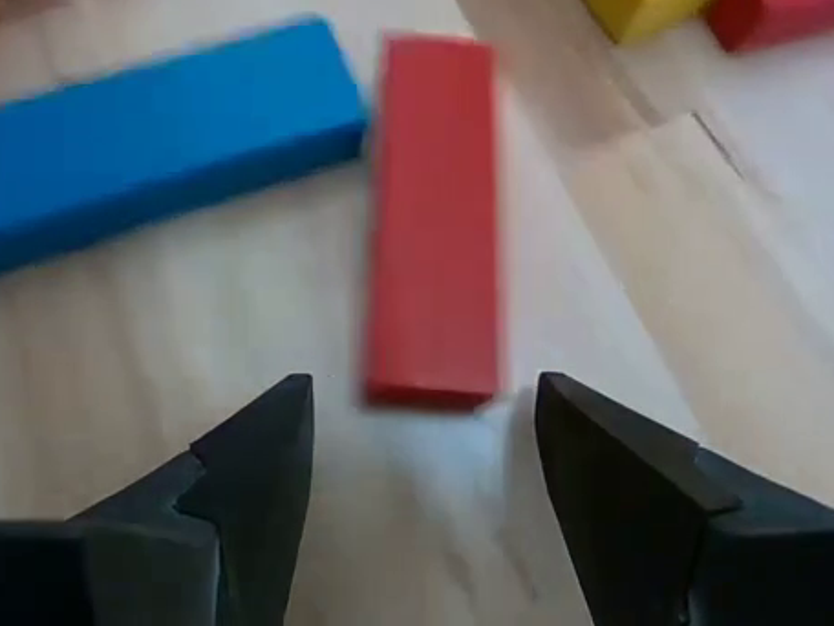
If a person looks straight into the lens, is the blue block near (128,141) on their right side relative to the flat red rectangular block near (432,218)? Yes
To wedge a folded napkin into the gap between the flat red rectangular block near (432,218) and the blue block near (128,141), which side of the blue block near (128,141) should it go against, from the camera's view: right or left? Right
